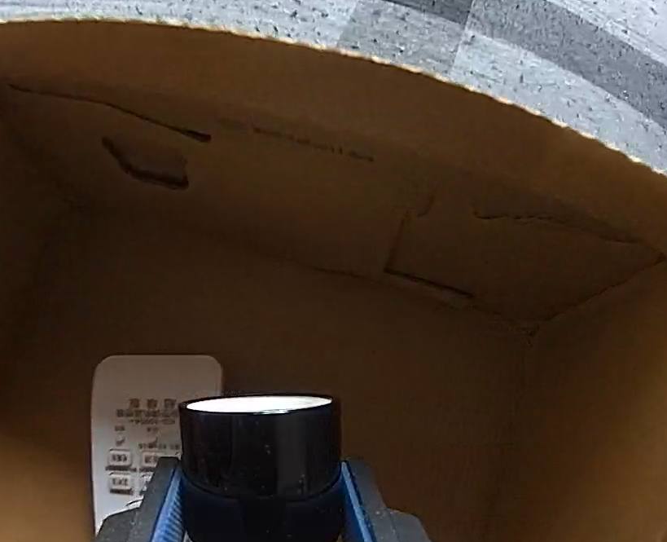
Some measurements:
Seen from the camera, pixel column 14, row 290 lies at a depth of 17 cm.
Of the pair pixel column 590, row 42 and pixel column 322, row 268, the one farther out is pixel column 590, row 42.
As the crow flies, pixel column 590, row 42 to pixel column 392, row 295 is 20 cm.
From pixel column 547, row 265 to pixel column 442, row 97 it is 7 cm.
